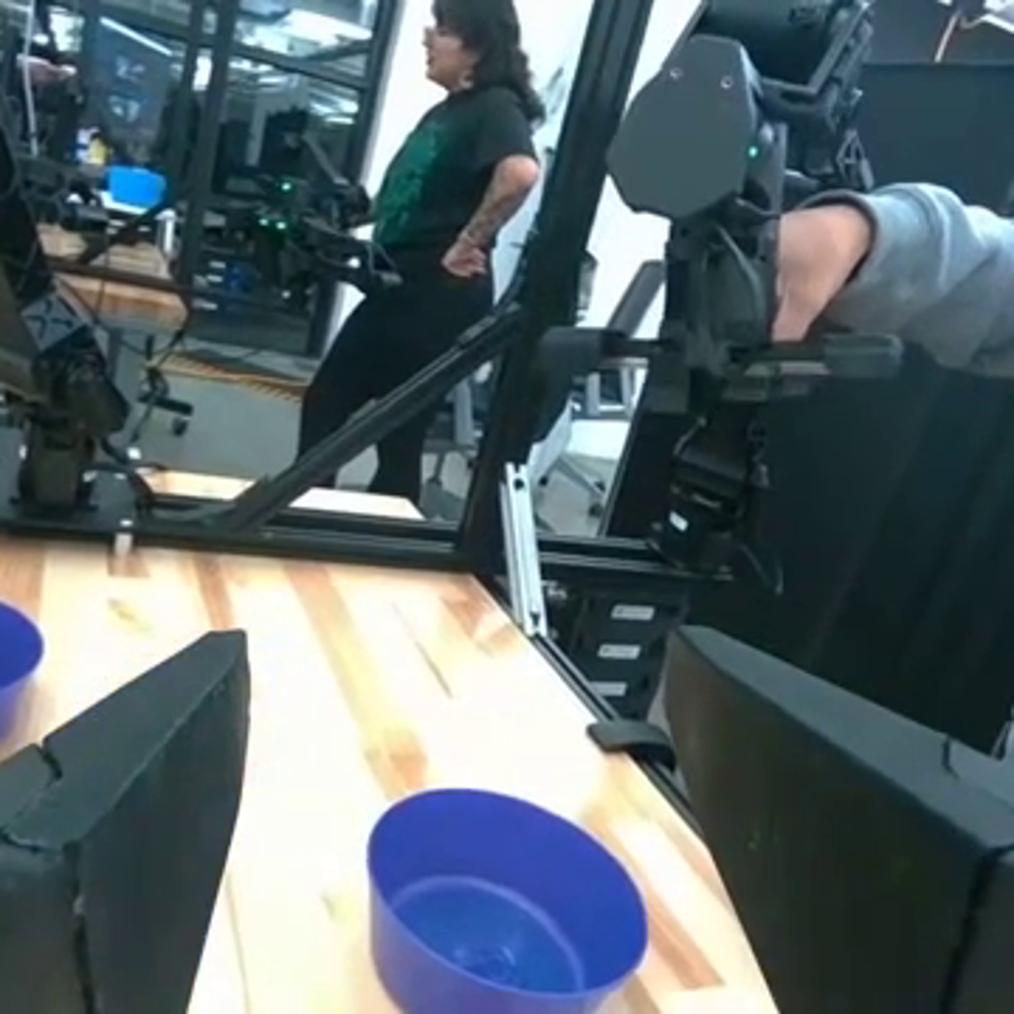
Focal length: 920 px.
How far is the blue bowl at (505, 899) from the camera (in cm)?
41.0
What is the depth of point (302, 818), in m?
0.477
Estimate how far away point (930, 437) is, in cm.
238.9
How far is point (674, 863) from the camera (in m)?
0.502
